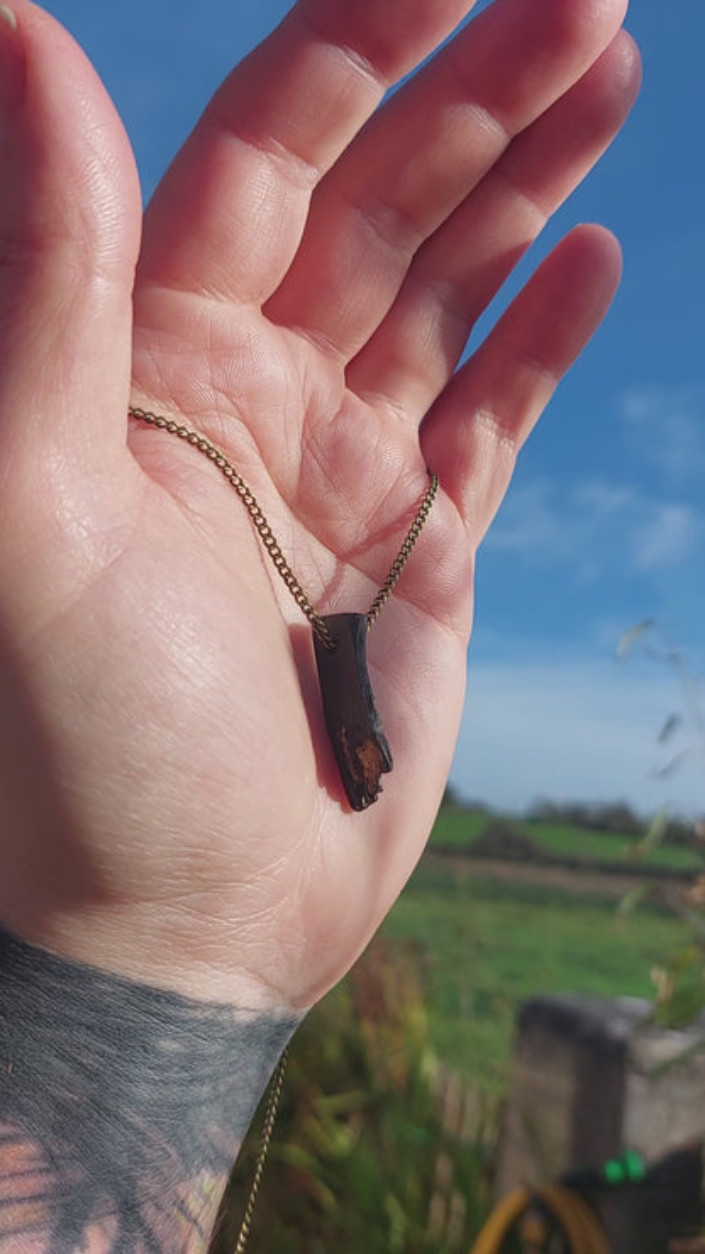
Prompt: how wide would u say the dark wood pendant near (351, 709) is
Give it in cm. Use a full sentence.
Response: A grasp on the dark wood pendant near (351, 709) requires a jaw opening of about 0.8 centimetres.

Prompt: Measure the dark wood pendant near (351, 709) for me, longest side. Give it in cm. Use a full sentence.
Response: The span of the dark wood pendant near (351, 709) along its longest direction is 3.1 centimetres.

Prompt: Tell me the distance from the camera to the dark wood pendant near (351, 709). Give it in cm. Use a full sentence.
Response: In camera coordinates, the dark wood pendant near (351, 709) has a depth of 27.6 centimetres.

